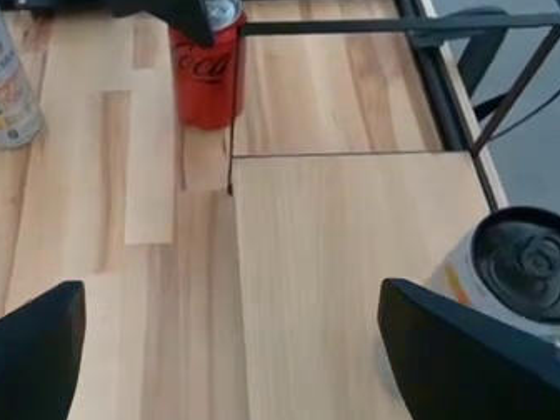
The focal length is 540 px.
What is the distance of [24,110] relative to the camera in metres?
0.46

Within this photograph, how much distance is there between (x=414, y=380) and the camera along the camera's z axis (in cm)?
9.9

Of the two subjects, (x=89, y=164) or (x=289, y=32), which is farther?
(x=89, y=164)

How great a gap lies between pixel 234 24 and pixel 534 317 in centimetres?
30.0

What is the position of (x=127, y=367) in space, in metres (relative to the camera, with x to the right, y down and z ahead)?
(-0.115, 0.119, 0.398)

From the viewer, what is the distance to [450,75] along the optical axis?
0.57m

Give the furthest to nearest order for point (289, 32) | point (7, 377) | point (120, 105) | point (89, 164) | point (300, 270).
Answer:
point (120, 105) → point (89, 164) → point (300, 270) → point (289, 32) → point (7, 377)

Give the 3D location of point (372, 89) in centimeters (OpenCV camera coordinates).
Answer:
(9.0, -12.3, 57.2)

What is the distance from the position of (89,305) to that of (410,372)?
14.41 inches

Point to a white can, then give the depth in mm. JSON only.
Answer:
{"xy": [525, 264], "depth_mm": 252}

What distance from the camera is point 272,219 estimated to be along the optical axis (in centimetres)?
42.7

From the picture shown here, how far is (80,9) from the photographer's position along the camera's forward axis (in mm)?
590

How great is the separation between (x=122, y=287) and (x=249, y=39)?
31.2 cm

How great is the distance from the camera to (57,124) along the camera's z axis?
1.656 feet

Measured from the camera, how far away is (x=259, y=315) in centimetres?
38.7

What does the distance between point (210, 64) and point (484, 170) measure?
255mm

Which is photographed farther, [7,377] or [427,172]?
[427,172]

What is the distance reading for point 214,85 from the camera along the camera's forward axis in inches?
18.67
